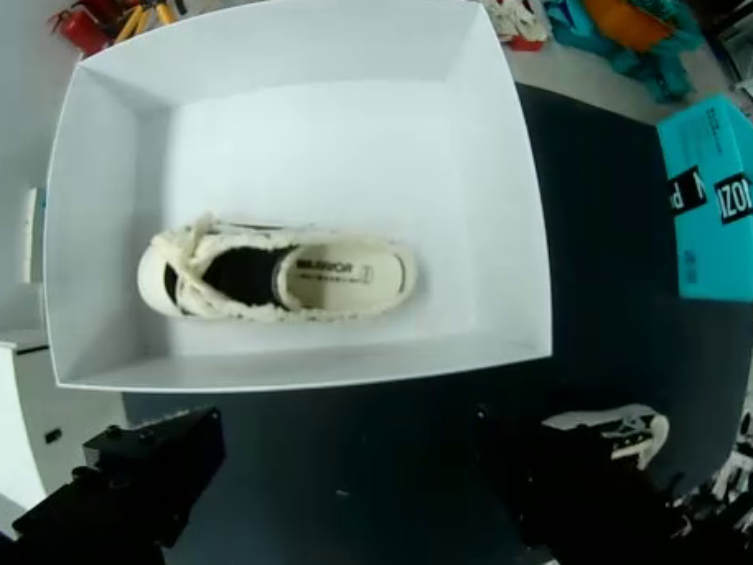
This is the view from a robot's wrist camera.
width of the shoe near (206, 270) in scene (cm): 7.1
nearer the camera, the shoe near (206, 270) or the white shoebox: shoe
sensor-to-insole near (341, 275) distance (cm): 31.7
